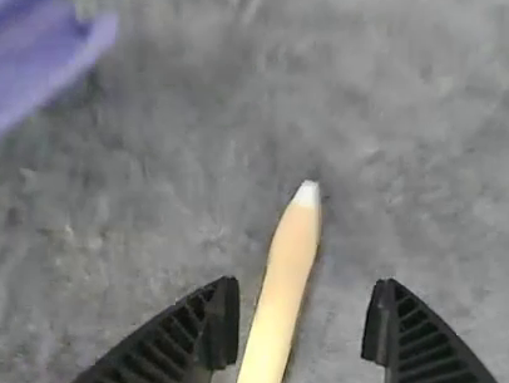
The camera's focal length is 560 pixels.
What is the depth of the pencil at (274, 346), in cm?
14.9
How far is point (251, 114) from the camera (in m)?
0.156
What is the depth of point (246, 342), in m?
0.155
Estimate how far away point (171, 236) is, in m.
0.159
